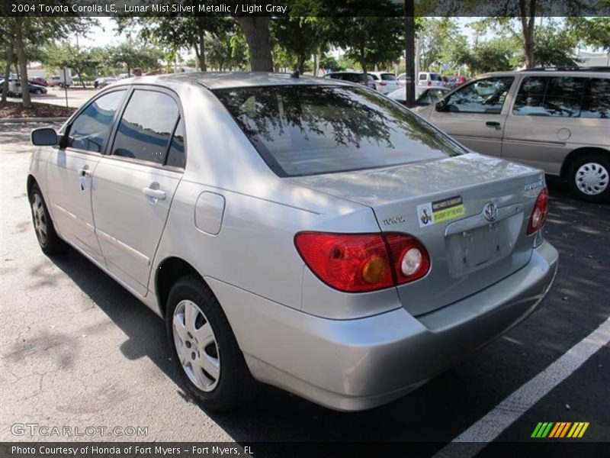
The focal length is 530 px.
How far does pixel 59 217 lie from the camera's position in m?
4.30

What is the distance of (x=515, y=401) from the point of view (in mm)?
2803

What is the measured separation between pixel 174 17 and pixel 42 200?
12.8 meters

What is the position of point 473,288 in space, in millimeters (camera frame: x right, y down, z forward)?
(768, 272, 2393)

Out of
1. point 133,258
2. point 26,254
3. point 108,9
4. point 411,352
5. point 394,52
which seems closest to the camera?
point 411,352

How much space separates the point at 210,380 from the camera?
8.80 ft

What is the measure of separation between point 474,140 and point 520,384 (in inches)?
214

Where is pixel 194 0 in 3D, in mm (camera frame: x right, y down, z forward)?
(-2340, -4818, 11102)

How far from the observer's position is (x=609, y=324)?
367cm

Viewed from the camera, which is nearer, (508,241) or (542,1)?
(508,241)

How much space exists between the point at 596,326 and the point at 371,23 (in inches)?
586

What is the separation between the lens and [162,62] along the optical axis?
218ft

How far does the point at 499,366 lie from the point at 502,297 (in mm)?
886

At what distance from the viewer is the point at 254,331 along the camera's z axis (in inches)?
88.7

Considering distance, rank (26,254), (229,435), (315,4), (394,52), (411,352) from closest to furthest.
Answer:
(411,352) < (229,435) < (26,254) < (315,4) < (394,52)

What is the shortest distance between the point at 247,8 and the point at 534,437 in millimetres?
9451

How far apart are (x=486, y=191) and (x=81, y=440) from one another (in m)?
2.26

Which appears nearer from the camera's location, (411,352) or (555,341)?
(411,352)

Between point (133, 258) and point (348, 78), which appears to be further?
point (348, 78)

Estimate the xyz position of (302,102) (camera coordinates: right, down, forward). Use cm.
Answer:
(-2, -72, 302)

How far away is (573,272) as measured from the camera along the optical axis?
4.63 m

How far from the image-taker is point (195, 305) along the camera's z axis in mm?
2607

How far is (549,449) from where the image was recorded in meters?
2.45
